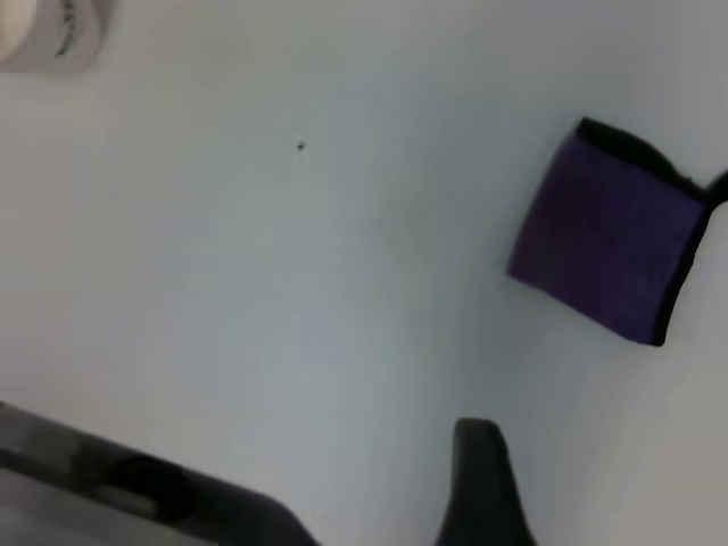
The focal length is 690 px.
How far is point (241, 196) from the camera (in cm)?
45.8
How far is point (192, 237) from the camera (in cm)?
46.3
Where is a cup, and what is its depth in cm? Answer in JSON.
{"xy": [52, 31], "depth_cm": 36.1}
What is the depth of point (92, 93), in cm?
44.4
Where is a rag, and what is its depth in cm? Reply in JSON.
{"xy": [607, 233], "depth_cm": 46.0}
